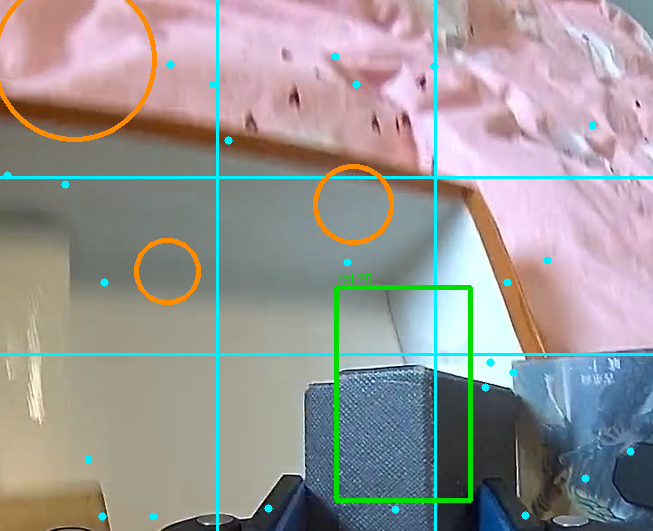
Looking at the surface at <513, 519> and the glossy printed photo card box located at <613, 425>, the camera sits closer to the surface at <513, 519>.
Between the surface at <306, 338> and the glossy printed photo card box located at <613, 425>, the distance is 269 mm.
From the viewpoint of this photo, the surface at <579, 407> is 188 mm away.
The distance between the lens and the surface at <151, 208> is 369 mm.
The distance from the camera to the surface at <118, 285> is 382 mm.
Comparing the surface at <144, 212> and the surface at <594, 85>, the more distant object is the surface at <594, 85>.
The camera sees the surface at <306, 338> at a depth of 432 mm.
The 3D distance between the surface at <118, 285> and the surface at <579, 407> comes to 279 mm.
